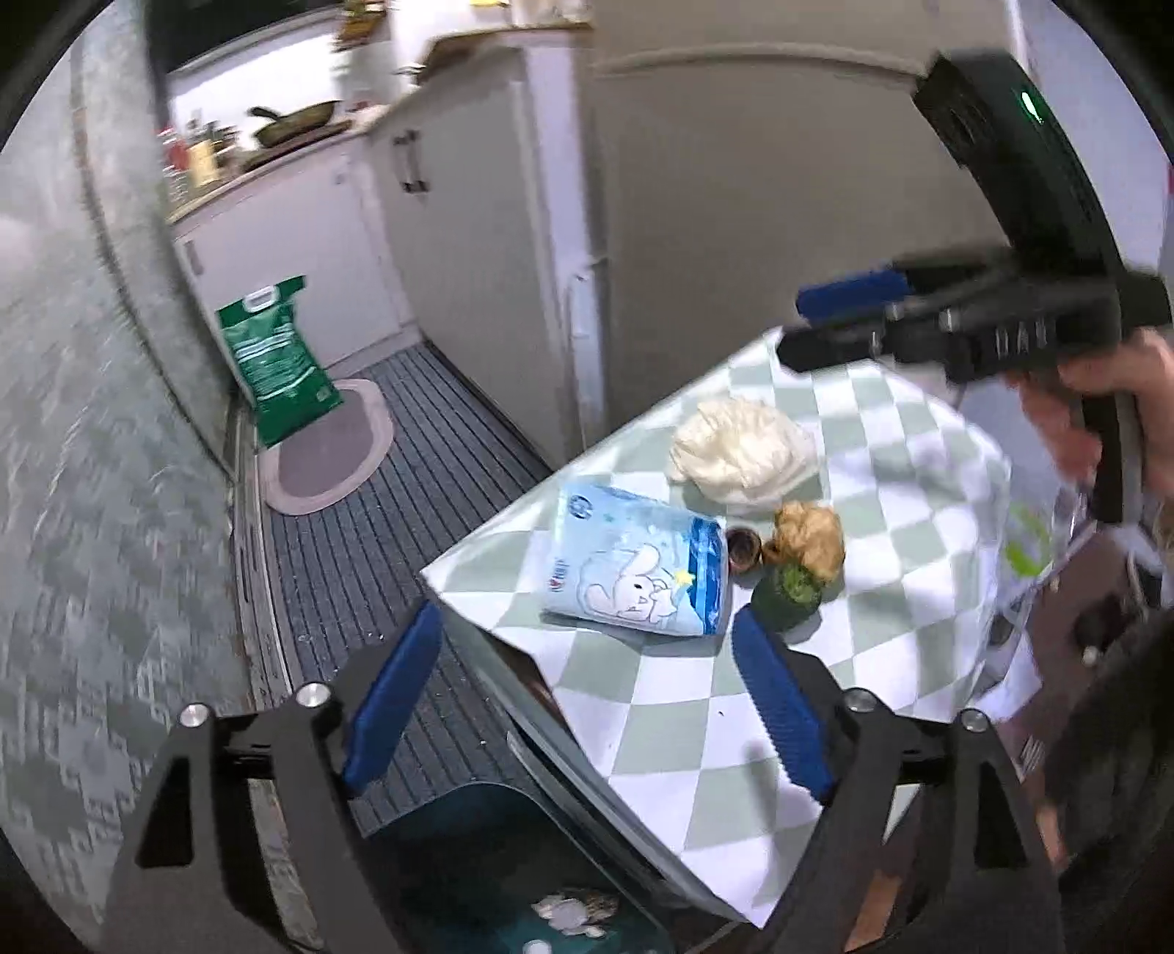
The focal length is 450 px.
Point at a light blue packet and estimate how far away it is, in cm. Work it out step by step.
Pixel: (636, 561)
Edges: (550, 544), (726, 576)
Size in pixels = √((726 - 550)² + (576 - 544)²) = 179 px
Actual size ≈ 7.4 cm
Distance from the camera = focal length × actual size / size in pixels = 450 × 7.4 / 179 = 18.6 cm
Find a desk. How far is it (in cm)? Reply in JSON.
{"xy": [742, 742], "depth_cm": 13.5}
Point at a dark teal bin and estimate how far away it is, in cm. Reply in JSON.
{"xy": [469, 865], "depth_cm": 33.8}
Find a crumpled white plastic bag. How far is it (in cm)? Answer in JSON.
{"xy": [742, 456], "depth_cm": 21.3}
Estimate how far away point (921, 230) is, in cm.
18.6
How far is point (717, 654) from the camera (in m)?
0.168
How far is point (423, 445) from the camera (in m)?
0.974
